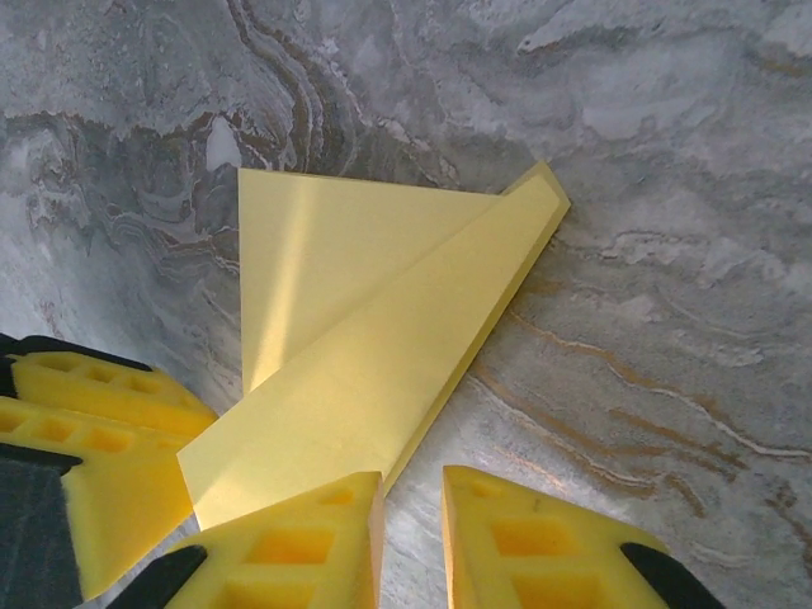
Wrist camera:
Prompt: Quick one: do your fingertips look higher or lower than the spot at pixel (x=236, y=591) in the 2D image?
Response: Higher

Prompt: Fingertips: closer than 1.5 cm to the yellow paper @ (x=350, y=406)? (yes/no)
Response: No

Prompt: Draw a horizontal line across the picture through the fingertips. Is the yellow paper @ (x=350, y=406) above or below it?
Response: Above

